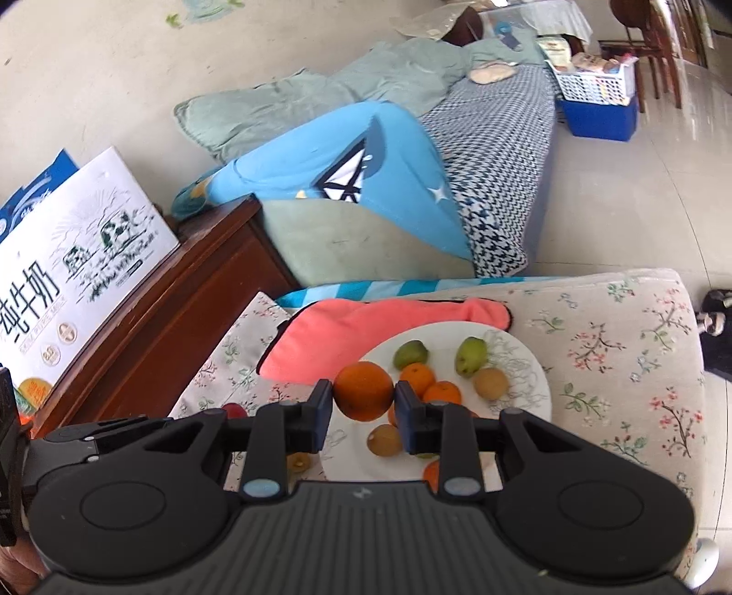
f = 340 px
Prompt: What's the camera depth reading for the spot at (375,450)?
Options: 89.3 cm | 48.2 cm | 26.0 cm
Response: 26.0 cm

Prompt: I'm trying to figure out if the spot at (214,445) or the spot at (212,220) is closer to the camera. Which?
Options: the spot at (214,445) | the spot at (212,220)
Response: the spot at (214,445)

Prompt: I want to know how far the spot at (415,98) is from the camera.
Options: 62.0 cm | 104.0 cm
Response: 104.0 cm

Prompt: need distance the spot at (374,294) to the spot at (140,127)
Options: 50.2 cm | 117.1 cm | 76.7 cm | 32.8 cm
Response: 76.7 cm

